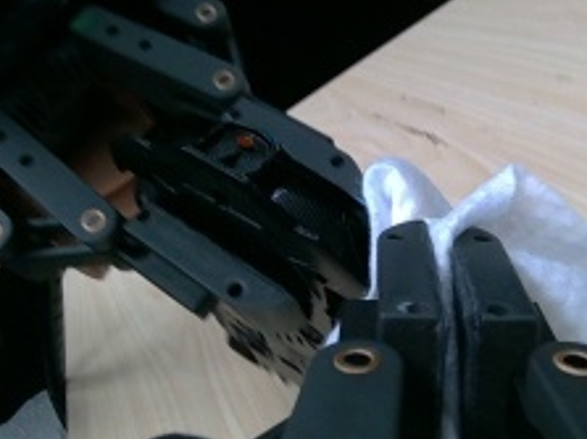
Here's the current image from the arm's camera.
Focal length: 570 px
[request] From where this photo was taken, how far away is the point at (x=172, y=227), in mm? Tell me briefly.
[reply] The distance from the camera to the point at (x=172, y=227) is 129 mm.
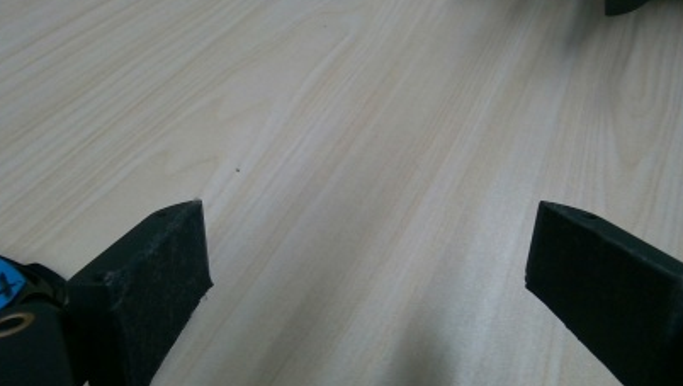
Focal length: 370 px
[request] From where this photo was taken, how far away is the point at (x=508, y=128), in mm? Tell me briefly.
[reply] The distance from the camera to the point at (x=508, y=128) is 183 mm.
